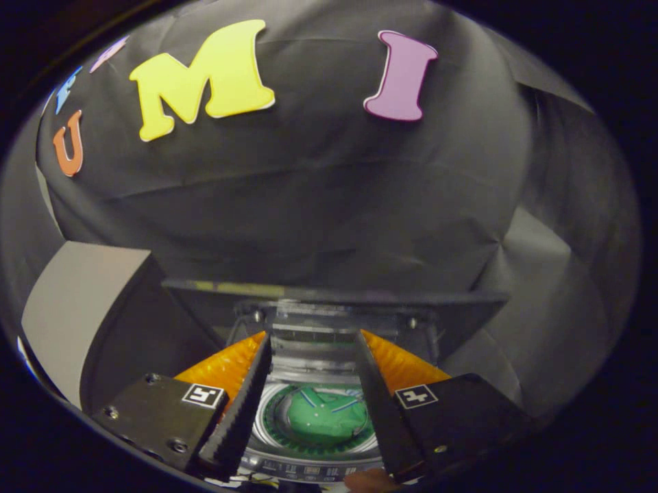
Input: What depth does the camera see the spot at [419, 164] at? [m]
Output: about 0.477 meters
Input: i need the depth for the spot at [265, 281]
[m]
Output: about 0.815 meters
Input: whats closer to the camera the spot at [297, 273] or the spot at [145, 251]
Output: the spot at [145, 251]
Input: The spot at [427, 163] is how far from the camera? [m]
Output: about 0.470 meters
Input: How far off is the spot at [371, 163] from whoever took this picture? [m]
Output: about 0.476 meters
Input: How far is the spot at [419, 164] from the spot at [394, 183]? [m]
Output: about 0.088 meters
